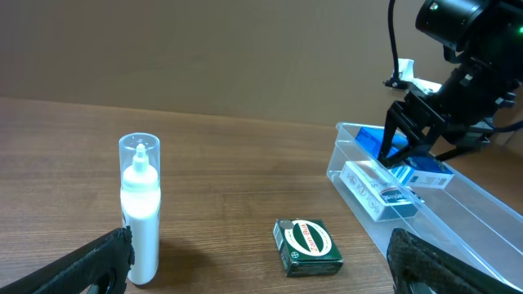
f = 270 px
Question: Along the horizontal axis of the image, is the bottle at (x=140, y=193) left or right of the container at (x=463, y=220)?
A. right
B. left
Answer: B

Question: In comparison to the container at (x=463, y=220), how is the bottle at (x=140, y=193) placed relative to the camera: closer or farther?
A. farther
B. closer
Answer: B

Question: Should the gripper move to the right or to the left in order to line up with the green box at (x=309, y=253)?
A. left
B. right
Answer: B

